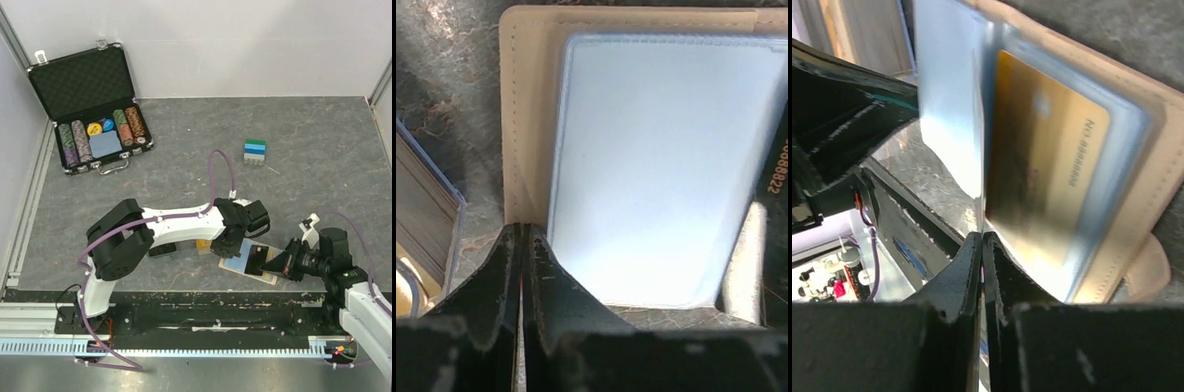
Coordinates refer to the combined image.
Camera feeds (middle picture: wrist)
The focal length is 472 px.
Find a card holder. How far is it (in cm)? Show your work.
Pixel: (659, 166)
Edge pixels: (553, 159), (755, 177)
Span in the image = √((755 − 553)² + (177 − 159)²) = 203 px
Physical span ≈ 5.6 cm
Distance = focal length × physical span ÷ span in the image = 472 × 5.6 ÷ 203 = 13.0 cm
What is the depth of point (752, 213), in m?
0.136
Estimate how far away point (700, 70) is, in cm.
11.3
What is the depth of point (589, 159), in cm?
12.8
